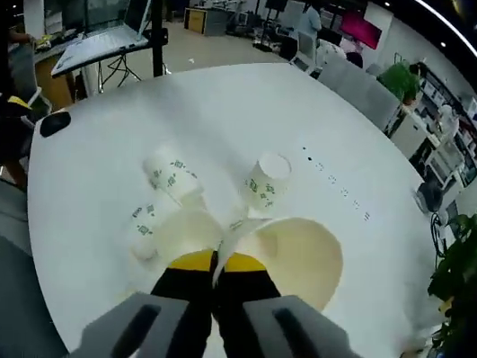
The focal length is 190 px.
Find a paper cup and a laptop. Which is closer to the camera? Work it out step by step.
Paper cup: pixel (267, 181), depth ≈ 25.9 cm
Laptop: pixel (123, 39), depth ≈ 42.3 cm
Compare the depths: 25.9 < 42.3
Closer: paper cup
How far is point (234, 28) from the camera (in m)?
4.304
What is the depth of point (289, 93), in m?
0.647
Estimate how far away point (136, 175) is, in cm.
31.9
